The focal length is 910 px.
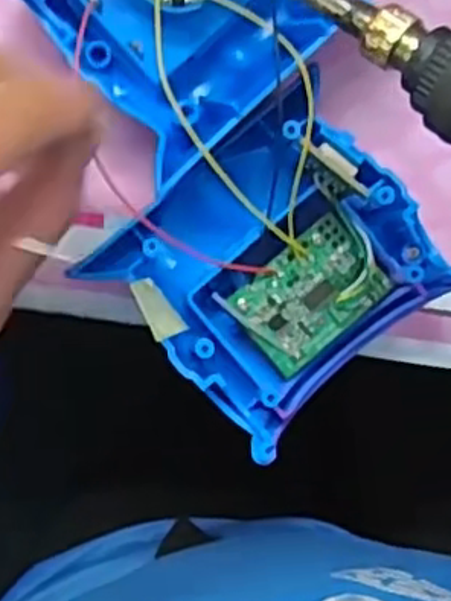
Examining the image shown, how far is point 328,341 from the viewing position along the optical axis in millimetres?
277

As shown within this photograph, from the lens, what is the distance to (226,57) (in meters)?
0.28

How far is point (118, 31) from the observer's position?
0.879 ft

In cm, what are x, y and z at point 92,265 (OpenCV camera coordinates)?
(-4.0, -1.1, 27.3)

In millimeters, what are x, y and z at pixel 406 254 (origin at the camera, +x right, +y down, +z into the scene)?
(53, -14, 276)

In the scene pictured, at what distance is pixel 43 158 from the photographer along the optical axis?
0.760ft

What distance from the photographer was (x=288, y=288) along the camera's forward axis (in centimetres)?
27.7

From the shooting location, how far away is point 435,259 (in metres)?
0.27

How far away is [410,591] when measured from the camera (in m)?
0.33

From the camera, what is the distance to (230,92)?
284mm

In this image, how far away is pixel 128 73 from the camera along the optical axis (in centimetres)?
27.4

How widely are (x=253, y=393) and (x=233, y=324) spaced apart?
21 millimetres

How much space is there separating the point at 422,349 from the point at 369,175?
6.8 centimetres

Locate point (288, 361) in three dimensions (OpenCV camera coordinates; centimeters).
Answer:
(1.9, 1.8, 27.6)
